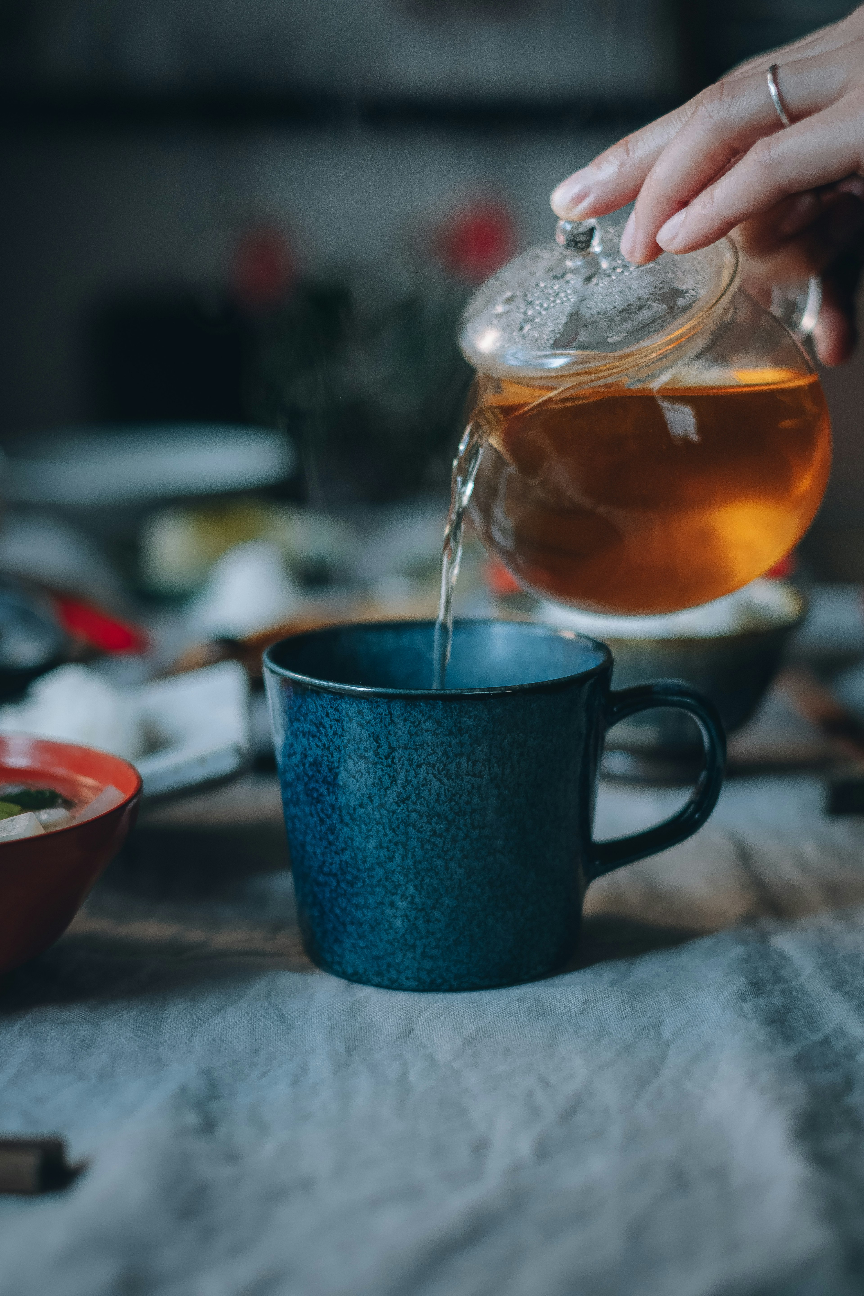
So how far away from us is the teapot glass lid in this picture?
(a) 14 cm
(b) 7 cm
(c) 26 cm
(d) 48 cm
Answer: (d)
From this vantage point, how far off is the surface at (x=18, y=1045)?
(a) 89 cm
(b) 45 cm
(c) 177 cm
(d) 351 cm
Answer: (b)
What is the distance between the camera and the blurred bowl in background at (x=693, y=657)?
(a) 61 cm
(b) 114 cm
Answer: (a)
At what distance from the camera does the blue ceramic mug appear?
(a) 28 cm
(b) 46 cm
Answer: (b)
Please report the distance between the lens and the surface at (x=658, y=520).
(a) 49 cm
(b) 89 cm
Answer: (a)
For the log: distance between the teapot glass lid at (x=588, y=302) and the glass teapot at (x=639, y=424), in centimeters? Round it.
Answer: 4 cm
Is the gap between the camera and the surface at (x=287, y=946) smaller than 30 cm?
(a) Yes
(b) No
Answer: (b)
